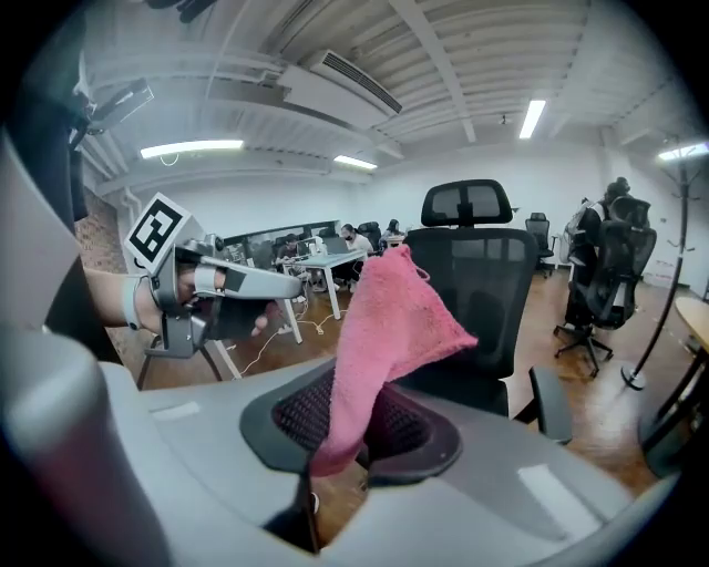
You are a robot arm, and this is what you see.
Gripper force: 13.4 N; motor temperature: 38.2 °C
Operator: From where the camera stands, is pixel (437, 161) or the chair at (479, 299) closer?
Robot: chair at (479, 299)
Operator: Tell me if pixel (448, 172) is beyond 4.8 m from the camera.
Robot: No
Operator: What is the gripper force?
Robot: The gripper force is 13.4 N.
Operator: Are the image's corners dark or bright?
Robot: The corners are dark, around a rounded fisheye view.
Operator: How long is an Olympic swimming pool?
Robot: 50 metres
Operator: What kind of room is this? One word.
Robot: Office
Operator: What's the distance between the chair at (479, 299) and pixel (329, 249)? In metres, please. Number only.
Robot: 1.96
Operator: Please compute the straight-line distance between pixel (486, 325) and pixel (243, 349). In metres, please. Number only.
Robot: 2.24
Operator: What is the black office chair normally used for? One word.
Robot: Sitting
